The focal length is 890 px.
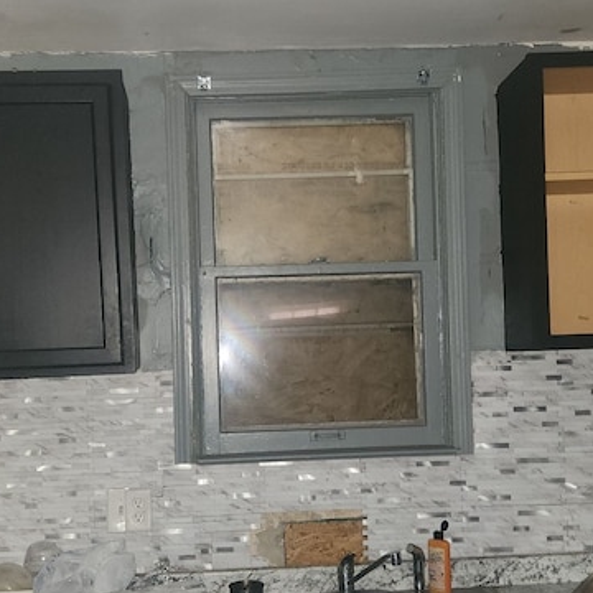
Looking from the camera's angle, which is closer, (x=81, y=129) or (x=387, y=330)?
(x=81, y=129)

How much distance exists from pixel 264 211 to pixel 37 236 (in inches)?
29.4

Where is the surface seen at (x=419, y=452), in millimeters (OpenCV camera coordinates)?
(367, 468, 2680)

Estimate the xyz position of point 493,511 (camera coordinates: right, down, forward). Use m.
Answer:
(0.60, 0.65, 2.71)

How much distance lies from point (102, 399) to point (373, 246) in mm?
947

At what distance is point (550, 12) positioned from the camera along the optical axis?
8.24 feet

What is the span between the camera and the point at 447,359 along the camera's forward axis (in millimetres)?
2758

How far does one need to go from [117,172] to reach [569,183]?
1281 millimetres

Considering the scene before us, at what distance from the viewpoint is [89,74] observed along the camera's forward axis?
2.30 metres

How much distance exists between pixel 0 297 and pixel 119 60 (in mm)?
841

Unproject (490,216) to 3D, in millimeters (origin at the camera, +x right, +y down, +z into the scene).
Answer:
(589, -242, 2772)

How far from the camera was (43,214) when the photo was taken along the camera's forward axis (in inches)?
90.5

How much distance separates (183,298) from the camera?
267 centimetres

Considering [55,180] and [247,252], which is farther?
[247,252]

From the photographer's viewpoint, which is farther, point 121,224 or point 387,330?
point 387,330

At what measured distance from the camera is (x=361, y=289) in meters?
2.79

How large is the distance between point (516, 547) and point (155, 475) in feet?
3.66

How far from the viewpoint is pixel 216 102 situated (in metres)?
2.74

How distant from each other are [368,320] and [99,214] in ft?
3.01

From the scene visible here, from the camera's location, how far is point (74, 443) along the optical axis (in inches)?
103

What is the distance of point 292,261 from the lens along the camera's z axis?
2.75 meters
